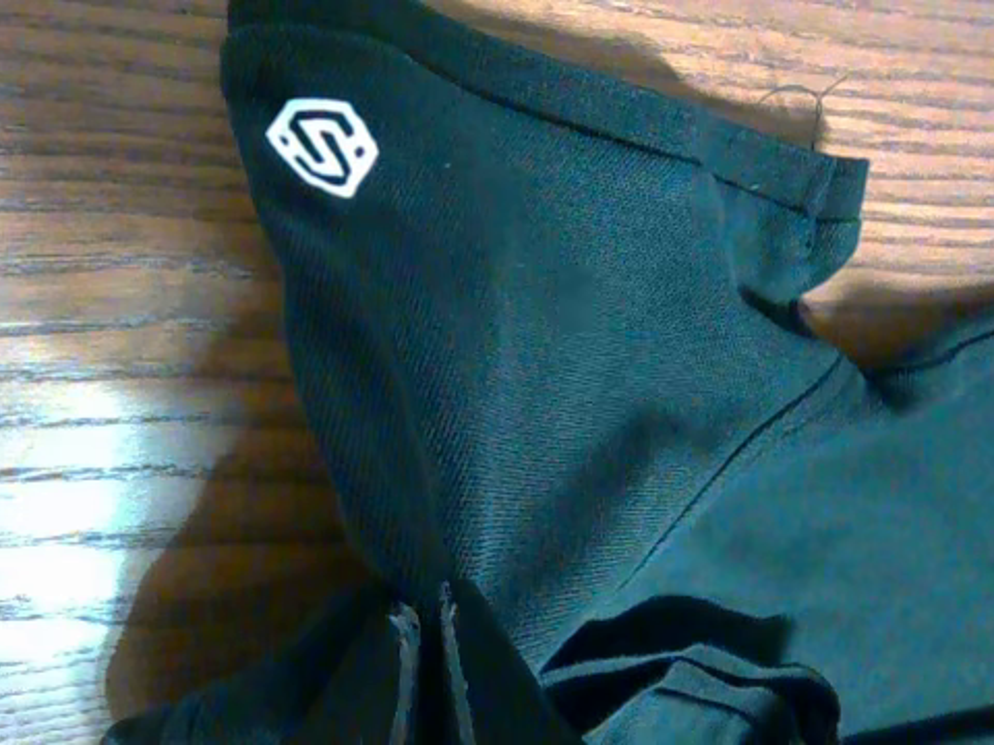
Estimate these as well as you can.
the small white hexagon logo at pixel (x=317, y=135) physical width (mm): 20
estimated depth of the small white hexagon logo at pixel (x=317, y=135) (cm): 13
